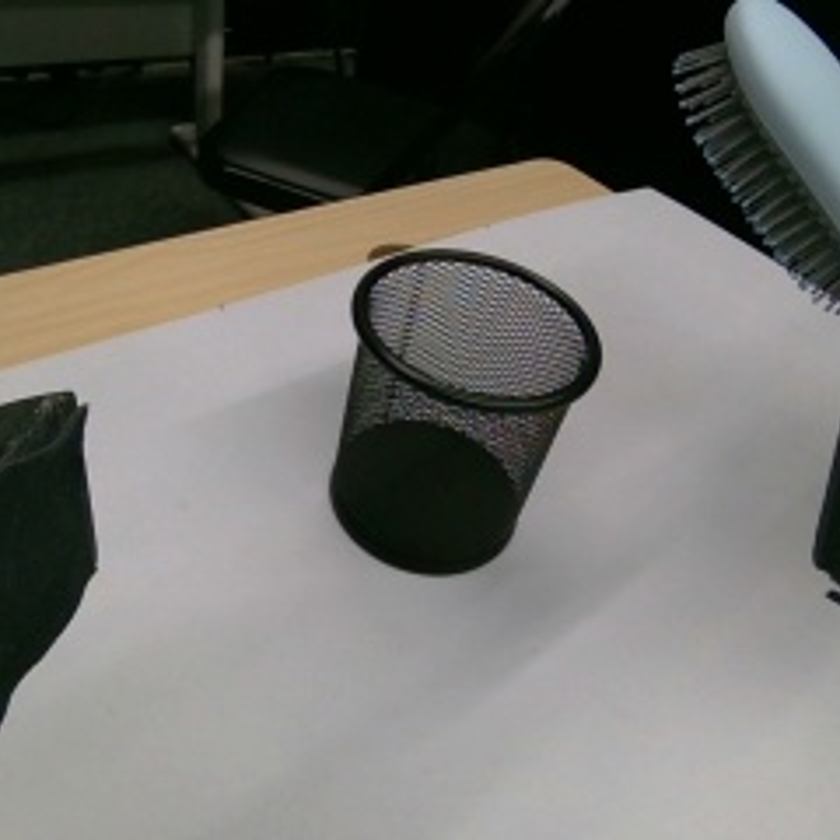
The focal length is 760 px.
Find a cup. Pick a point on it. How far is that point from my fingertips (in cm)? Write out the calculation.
Where the fingertips would meet: at (472, 433), depth: about 11.2 cm
Cup: at (481, 348), depth: about 31.9 cm
Ahead = object depth - fingertip depth = 31.9 - 11.2 = 20.7 cm
Right of the fingertips: about 2.2 cm
Down from the fingertips: about -3.2 cm
Straight-line distance = sqrt(ahead^2 + right^2 + down^2) = sqrt(20.7^2 + 2.2^2 + (-3.2)^2) = 21.1 cm
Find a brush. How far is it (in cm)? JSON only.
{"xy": [796, 141], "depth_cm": 24.3}
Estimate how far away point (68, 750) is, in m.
0.235
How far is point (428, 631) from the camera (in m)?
0.289
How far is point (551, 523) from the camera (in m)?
0.340
